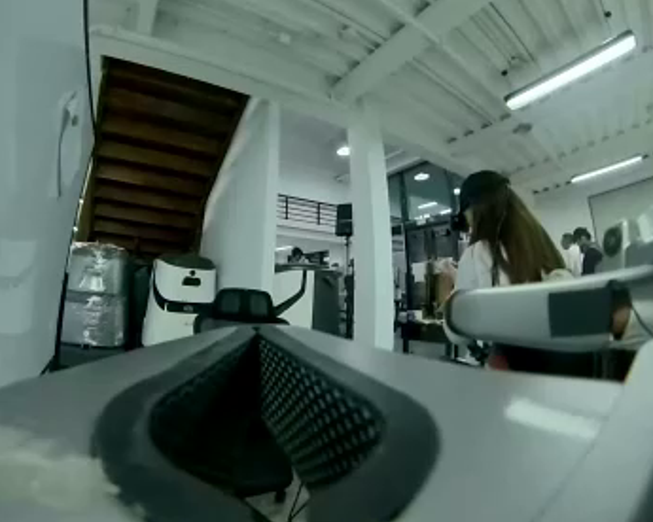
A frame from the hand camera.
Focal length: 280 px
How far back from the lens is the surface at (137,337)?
approximately 2.22 m
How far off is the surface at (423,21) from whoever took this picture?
approximately 1.49 m
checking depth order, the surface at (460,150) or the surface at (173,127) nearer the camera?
the surface at (173,127)
